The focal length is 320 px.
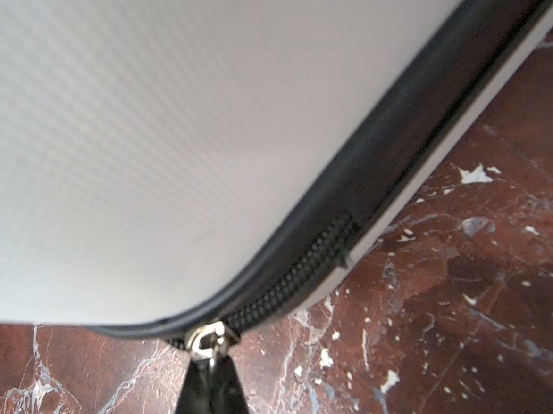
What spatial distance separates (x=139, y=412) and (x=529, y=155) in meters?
0.248

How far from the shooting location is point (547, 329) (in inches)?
6.24

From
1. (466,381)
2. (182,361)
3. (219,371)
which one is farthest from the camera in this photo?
(182,361)

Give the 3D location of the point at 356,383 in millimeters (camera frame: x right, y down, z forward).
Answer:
(35, 79, 170)

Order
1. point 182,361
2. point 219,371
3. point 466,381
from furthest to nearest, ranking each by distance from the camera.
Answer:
1. point 182,361
2. point 466,381
3. point 219,371

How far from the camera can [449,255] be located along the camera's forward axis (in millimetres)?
173

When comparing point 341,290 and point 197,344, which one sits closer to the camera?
point 197,344

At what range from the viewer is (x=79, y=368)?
0.216m

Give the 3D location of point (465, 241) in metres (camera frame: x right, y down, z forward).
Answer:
(0.085, 0.014, 0.173)

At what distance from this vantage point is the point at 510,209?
17.2 cm

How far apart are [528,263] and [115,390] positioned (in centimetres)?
23.6

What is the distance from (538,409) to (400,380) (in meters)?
0.046

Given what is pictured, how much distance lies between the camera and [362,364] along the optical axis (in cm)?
17.1

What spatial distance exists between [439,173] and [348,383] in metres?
0.108

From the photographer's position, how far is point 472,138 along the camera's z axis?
0.602 feet

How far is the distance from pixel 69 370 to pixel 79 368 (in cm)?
1.1

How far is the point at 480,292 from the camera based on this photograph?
167mm

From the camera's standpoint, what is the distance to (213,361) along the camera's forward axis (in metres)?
0.085

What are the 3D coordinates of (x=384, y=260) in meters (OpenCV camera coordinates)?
(0.052, 0.025, 0.180)

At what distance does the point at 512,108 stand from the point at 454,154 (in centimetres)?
3.2

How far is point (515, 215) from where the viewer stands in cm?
17.1

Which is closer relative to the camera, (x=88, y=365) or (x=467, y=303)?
(x=467, y=303)

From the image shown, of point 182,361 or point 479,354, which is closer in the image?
point 479,354
